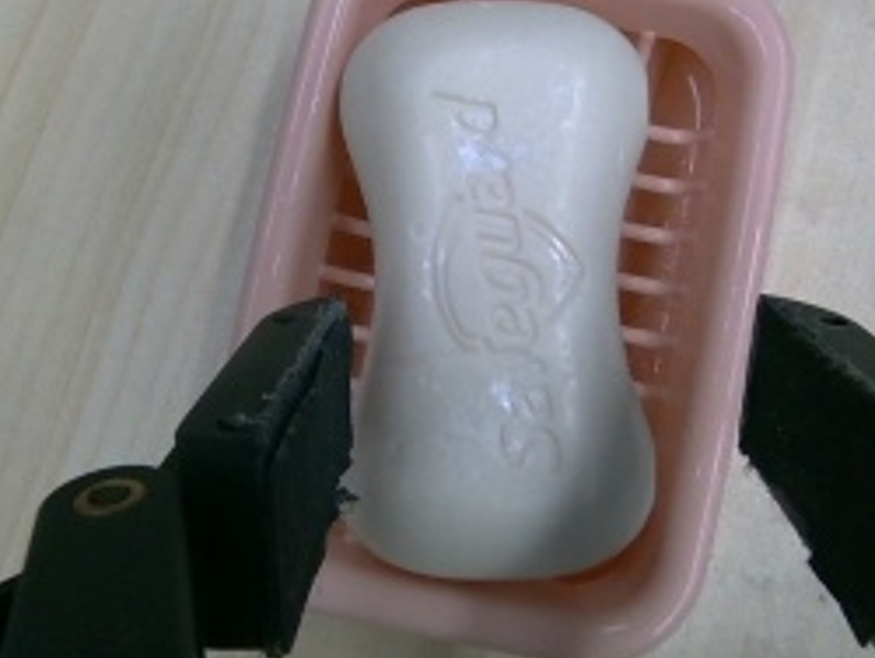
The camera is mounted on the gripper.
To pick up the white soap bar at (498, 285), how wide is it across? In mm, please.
About 37 mm.
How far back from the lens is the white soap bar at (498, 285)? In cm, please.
Close to 11 cm.
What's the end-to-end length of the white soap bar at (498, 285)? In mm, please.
It comes to about 90 mm.
